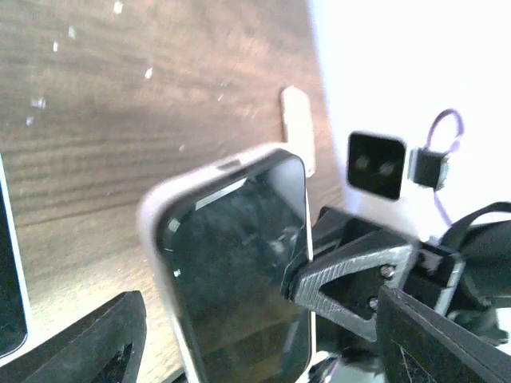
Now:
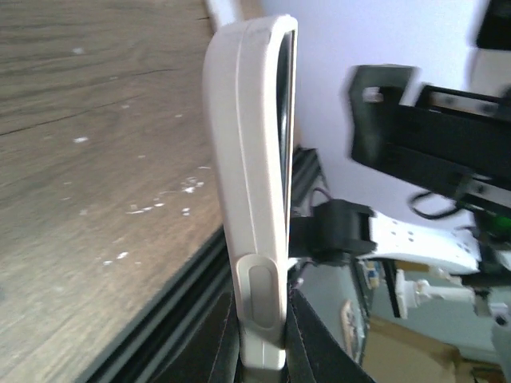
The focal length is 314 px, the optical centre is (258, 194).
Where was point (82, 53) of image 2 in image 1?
[183, 150]
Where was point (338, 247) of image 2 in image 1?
[367, 349]
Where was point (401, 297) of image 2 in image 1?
out of view
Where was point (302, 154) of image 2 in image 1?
hidden
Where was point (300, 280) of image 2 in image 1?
[326, 378]
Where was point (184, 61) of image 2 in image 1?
hidden
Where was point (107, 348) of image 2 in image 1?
out of view
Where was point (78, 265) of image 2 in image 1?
hidden
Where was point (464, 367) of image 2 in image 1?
out of view
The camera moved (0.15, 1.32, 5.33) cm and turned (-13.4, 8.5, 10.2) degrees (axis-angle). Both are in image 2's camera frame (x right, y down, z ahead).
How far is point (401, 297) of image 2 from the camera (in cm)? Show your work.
In image 1: out of view, so can't triangulate
Estimated depth ≈ 130.2 cm
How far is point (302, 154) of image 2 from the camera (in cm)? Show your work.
In image 1: hidden, so can't triangulate
Estimated depth ≈ 70.0 cm
